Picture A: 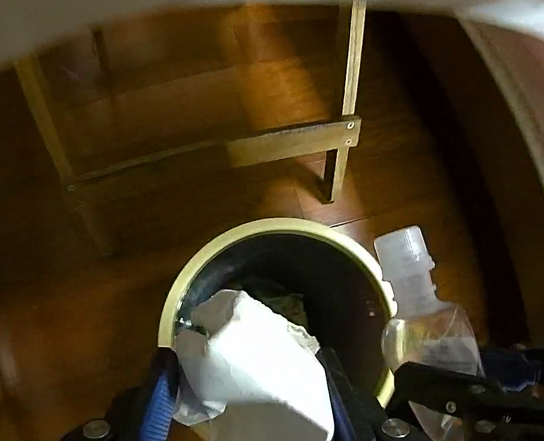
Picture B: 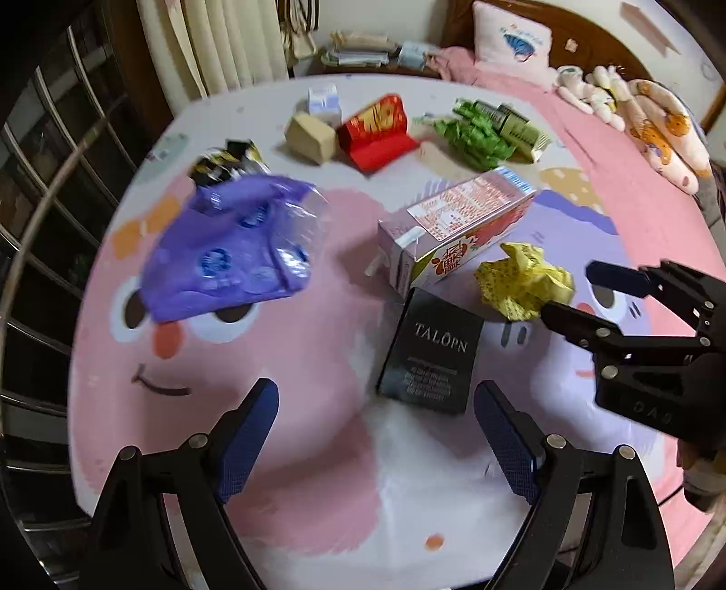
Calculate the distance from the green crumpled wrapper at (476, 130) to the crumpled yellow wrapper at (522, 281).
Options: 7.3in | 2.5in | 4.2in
7.3in
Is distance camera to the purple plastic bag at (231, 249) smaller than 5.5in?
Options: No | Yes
No
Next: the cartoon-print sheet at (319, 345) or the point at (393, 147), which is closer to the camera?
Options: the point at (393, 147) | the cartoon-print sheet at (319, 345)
the cartoon-print sheet at (319, 345)
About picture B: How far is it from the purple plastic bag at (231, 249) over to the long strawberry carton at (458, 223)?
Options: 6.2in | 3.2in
6.2in
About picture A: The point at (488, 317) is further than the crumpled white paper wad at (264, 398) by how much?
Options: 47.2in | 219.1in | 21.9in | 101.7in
21.9in
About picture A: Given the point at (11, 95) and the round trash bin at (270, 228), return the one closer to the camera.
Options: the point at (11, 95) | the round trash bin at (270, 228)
the round trash bin at (270, 228)
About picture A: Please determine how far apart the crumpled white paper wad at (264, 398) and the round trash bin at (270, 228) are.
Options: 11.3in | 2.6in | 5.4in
11.3in
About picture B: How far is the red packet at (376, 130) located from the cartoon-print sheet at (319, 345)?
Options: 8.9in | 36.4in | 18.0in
8.9in
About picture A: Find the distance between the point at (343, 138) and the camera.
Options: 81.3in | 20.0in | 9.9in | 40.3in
20.0in
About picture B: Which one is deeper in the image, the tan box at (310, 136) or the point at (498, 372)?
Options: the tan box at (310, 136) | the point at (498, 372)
the tan box at (310, 136)
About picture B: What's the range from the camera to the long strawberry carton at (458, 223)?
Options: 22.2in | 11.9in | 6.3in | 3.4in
6.3in
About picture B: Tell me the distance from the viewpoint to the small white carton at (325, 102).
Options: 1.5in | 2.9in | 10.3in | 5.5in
10.3in
